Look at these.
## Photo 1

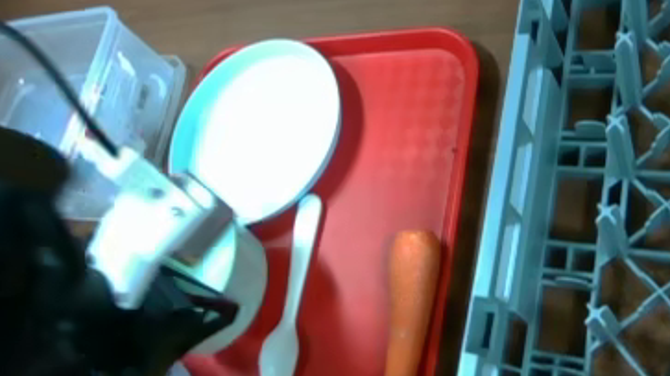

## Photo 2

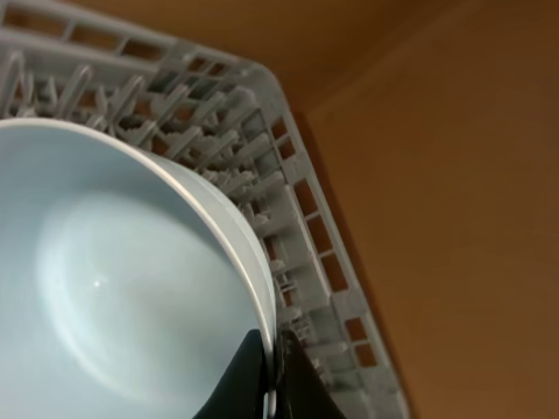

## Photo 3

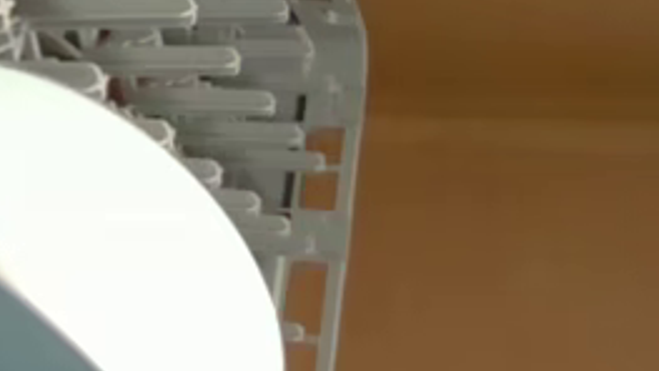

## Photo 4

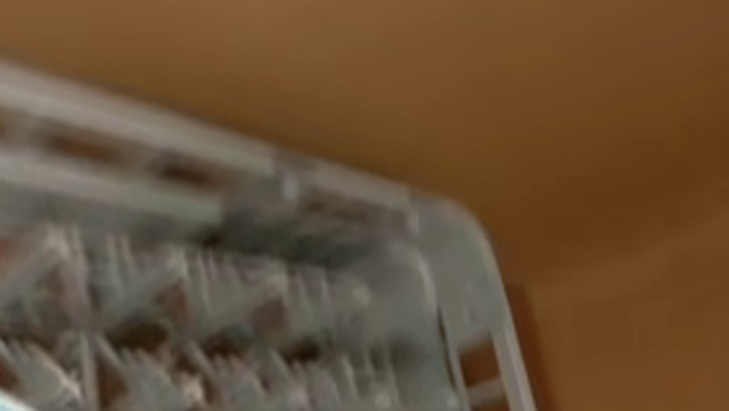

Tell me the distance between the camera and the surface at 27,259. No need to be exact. 14 in
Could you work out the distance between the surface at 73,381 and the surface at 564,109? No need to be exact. 11 in
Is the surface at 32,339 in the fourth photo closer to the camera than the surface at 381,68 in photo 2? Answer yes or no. yes
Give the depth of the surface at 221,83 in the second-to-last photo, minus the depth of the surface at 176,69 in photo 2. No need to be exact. 4 in
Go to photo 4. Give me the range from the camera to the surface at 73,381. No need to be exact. 14 in
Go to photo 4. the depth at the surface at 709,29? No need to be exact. 17 in
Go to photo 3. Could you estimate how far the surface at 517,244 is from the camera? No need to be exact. 29 in
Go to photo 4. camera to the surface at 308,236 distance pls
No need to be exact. 18 in
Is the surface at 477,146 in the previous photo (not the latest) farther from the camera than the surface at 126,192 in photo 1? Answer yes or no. yes
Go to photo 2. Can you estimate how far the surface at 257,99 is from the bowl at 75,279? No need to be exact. 17 in
